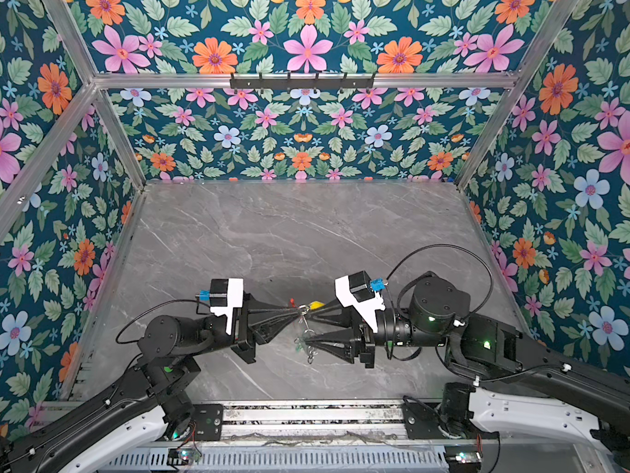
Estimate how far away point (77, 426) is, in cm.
46.6
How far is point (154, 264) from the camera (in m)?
1.017
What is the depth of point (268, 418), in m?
0.771
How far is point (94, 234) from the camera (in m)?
1.011
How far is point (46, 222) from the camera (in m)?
0.803
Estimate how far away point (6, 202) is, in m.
0.657
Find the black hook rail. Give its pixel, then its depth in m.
(290, 83), 0.945 m
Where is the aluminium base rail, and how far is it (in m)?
(271, 424), 0.769 m
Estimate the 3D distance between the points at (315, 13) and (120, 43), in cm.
50.8
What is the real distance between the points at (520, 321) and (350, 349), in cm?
73.8
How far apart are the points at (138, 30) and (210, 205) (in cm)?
54.8
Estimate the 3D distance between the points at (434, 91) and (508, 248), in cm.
53.0
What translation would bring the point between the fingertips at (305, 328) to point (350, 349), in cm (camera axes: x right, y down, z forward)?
6.5, 2.1, -3.0
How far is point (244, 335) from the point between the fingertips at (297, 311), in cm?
8.8
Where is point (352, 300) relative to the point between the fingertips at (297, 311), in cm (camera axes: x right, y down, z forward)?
7.4, -3.3, -6.1
